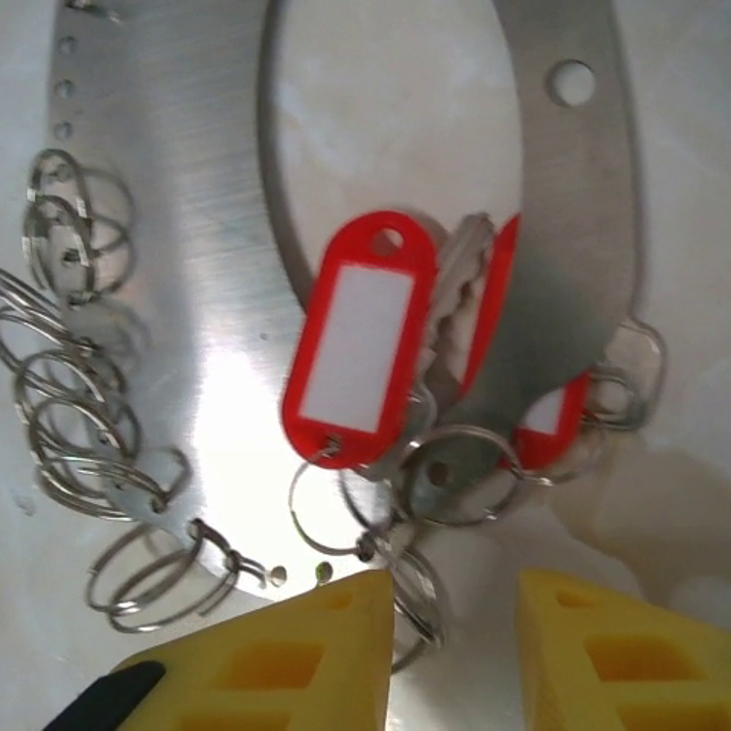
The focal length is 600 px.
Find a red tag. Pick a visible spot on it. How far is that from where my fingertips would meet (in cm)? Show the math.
Where the fingertips would meet: at (455, 598), depth ≈ 9.3 cm
Red tag: at (351, 379), depth ≈ 10.7 cm
Ahead = object depth - fingertip depth = 10.7 - 9.3 = 1.4 cm
Right of the fingertips ≈ -1.8 cm
Down from the fingertips ≈ -3.4 cm
Straight-line distance = sqrt(ahead^2 + right^2 + down^2) = sqrt(1.4^2 + (-1.8)^2 + (-3.4)^2) = 4.1 cm
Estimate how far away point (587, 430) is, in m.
0.11
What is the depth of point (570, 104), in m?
0.11
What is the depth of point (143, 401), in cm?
12.4
